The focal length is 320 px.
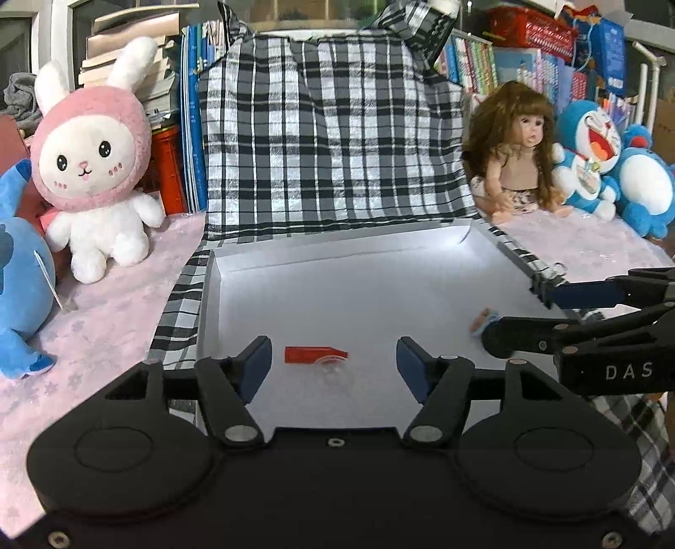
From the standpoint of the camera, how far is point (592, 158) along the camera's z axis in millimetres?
428

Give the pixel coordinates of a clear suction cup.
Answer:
(333, 370)

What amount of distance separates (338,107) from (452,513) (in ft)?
1.484

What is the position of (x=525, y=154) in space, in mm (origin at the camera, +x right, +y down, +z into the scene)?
(316, -185, 431)

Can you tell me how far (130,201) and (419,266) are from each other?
0.361m

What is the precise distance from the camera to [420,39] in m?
0.371

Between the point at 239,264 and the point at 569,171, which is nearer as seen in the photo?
the point at 239,264

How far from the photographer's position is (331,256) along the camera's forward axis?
1.075 ft

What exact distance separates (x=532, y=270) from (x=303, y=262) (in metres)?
0.235

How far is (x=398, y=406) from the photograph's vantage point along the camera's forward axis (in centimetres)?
19.3

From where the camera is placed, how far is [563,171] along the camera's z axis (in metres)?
0.434

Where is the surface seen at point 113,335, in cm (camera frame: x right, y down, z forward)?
(-20.7, 6.6, 23.5)

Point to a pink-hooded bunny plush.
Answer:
[93,168]

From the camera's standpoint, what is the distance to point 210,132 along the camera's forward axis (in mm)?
360

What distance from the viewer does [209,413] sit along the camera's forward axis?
0.064 metres

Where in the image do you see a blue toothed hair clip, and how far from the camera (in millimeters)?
[484, 318], 240 millimeters

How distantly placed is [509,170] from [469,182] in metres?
0.080

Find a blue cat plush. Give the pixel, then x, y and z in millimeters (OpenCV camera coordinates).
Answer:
(591, 160), at (492, -202, 430)

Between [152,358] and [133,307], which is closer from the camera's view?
[152,358]

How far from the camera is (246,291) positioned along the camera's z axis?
11.28 inches
